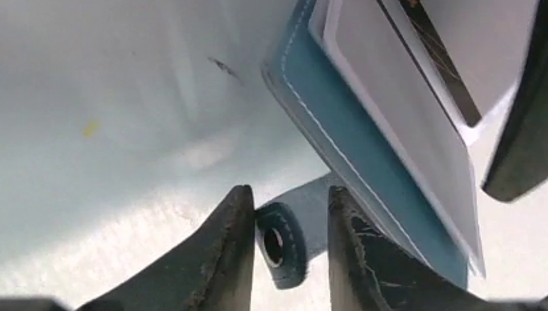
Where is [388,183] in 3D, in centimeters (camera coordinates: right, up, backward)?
(3.0, -0.7, -14.7)

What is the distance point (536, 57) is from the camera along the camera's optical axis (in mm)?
142

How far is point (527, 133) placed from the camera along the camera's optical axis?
15.4 cm

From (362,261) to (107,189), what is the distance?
96 mm

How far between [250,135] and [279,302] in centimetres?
6.3

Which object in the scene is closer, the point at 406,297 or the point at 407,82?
the point at 406,297

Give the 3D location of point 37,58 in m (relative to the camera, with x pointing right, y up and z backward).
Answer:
(-0.062, 0.025, -0.149)

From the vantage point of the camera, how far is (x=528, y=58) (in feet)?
0.479

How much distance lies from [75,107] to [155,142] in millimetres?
25

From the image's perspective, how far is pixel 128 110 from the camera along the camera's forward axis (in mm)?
164

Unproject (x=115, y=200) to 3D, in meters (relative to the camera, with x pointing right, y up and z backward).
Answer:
(-0.046, -0.013, -0.168)

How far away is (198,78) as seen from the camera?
0.171 meters

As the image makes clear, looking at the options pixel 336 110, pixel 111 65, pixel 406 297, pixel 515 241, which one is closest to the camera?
pixel 406 297

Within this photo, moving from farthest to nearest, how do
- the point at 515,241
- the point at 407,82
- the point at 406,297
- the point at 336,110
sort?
the point at 515,241, the point at 407,82, the point at 336,110, the point at 406,297

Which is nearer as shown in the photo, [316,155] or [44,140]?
[44,140]

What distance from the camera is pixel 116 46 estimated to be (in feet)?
0.519

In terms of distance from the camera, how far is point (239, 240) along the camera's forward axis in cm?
11.4

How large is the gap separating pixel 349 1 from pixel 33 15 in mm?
87

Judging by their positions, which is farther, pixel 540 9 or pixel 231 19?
pixel 231 19

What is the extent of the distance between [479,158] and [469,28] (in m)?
0.054

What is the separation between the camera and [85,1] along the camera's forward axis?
0.152 m

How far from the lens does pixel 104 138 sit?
163 millimetres

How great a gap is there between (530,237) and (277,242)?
17.6cm
